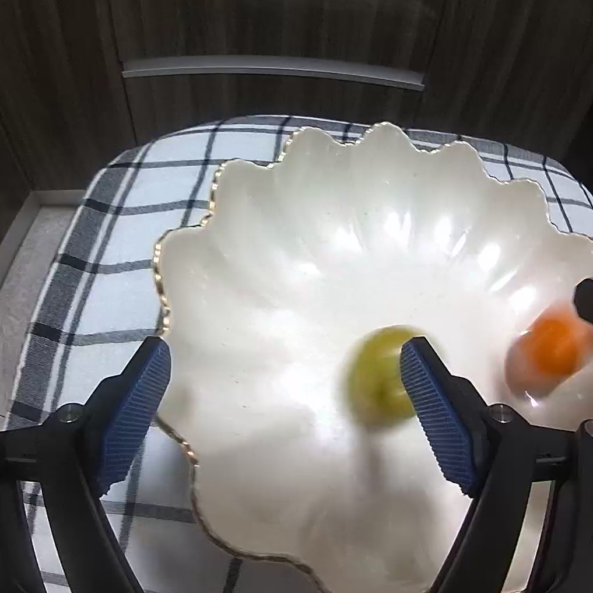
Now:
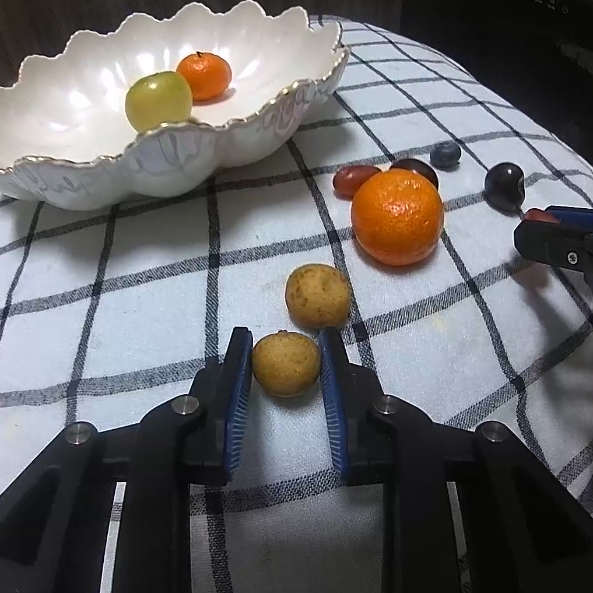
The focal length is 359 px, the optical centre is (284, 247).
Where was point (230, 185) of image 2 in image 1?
hidden
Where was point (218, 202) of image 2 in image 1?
hidden
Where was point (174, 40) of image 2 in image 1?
[426, 187]
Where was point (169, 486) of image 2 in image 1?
on the gripper
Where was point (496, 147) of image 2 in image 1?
out of view
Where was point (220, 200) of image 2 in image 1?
hidden
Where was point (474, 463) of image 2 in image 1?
on the gripper
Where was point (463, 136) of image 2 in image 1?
out of view
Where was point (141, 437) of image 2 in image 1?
on the gripper
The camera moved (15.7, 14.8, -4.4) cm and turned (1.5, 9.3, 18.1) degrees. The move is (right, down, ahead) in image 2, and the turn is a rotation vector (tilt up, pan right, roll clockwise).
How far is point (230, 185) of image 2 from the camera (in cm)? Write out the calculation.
Same point in image 1: hidden, so can't triangulate
Depth ~ 20.7 cm
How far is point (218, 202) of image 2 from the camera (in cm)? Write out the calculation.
Same point in image 1: hidden, so can't triangulate
Depth ~ 19.7 cm
